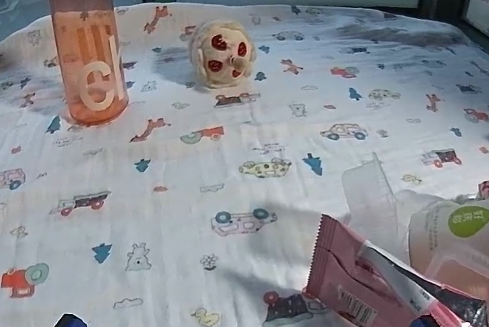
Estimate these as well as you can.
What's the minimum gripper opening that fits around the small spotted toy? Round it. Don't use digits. eight centimetres
